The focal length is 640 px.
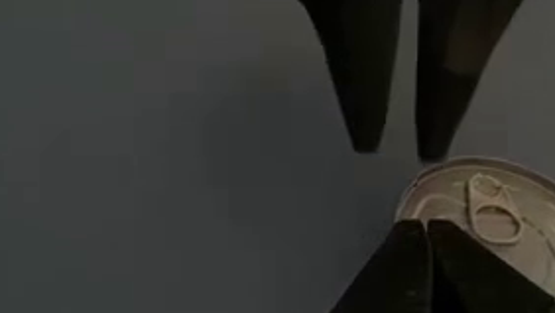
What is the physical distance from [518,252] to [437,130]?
0.189ft

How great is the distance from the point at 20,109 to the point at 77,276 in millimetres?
88

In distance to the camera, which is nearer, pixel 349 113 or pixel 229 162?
pixel 349 113

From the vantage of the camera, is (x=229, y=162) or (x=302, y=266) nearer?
(x=302, y=266)

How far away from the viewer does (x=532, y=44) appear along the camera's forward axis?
36.4 centimetres

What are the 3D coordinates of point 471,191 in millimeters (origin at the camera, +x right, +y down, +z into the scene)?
(76, 14, 244)

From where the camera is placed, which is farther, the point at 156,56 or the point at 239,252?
the point at 156,56

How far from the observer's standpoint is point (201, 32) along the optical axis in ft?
1.099

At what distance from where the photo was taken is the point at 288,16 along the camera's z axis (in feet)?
1.158

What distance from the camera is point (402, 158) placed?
0.959 feet

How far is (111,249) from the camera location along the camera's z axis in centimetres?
24.6

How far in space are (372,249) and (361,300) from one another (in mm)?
187

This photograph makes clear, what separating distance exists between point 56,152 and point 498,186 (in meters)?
0.180

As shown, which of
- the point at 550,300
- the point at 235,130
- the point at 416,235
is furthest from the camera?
the point at 235,130

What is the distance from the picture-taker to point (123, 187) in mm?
265

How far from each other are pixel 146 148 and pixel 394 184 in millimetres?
108

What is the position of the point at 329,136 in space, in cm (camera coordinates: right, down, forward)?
(2.5, -0.9, 29.6)

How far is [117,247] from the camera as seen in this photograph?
0.811 feet

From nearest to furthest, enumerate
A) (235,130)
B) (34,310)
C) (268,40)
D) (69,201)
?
(34,310), (69,201), (235,130), (268,40)

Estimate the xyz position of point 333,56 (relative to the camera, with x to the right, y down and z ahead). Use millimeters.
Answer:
(21, -37, 234)

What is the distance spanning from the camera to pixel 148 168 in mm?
273

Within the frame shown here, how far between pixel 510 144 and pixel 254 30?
5.70 inches

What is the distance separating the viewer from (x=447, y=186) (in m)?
0.250
